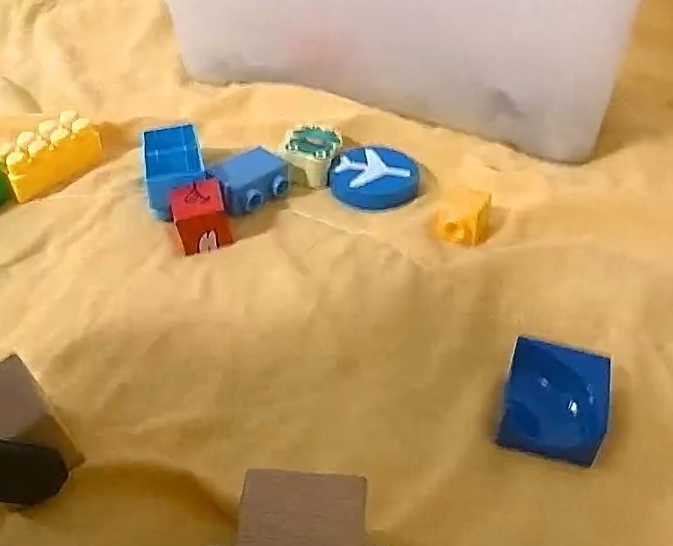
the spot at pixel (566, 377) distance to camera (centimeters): 18.4
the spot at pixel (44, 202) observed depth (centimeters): 27.5
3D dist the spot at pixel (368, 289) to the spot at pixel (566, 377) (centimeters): 7.8
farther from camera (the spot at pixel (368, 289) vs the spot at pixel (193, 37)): spot at pixel (193, 37)
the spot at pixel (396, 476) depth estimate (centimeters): 17.6
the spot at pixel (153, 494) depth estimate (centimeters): 16.9
